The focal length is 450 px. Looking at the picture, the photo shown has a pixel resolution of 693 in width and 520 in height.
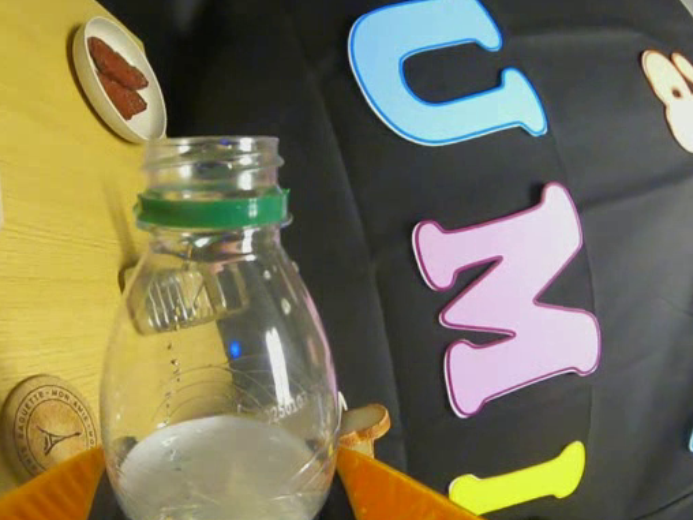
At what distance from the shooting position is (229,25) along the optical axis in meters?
0.697

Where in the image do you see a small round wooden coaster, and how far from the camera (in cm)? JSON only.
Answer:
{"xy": [45, 423], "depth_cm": 20.9}

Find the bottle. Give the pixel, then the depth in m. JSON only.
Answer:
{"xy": [220, 395], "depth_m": 0.082}

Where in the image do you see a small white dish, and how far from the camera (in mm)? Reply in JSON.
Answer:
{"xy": [120, 78], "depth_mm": 515}

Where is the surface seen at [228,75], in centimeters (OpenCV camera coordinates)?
(-18.6, -36.8, 69.5)

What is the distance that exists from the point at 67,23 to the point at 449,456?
989 mm

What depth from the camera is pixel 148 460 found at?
0.081 metres

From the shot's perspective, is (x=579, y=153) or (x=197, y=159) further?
(x=579, y=153)

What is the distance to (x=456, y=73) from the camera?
0.700 meters

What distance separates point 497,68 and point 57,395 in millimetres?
824

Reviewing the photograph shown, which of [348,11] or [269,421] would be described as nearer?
[269,421]

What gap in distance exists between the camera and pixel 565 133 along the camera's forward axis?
712 millimetres

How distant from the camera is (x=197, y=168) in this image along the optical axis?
7.7 centimetres

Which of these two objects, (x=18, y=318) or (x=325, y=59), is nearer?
(x=18, y=318)

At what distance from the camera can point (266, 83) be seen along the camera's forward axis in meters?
0.694

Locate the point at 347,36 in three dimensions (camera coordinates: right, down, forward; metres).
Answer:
(0.026, -0.444, 0.696)

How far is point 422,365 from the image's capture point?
2.298ft

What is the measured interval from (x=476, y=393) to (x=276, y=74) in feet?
2.285

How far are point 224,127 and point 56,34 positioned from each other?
0.330 meters

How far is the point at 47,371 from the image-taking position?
23.9cm
